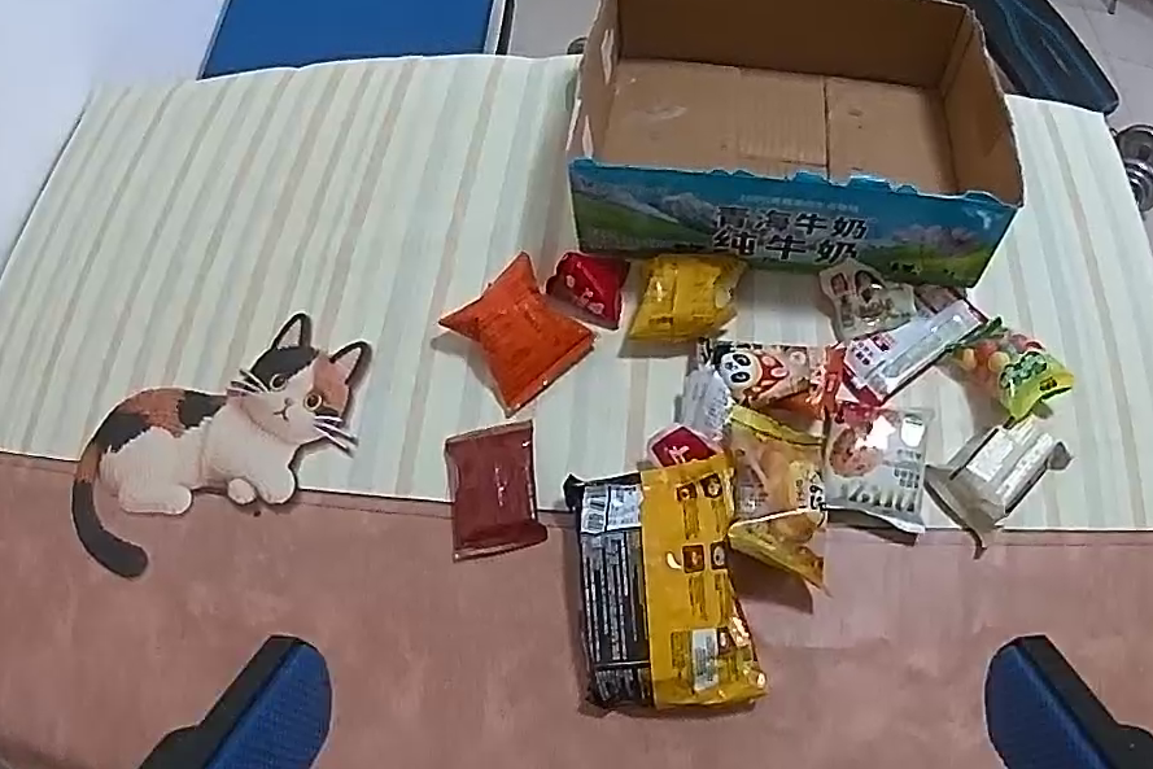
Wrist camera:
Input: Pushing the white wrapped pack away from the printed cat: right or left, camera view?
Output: Right.
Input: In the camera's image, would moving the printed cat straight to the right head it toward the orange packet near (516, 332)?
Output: Yes.
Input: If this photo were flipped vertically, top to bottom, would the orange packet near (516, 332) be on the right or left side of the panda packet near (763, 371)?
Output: Left.
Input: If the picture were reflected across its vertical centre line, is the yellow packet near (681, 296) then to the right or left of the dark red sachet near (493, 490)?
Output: Left.
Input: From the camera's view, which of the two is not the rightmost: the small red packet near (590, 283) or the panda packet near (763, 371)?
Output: The small red packet.
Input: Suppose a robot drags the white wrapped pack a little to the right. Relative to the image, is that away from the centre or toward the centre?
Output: Away from the centre.
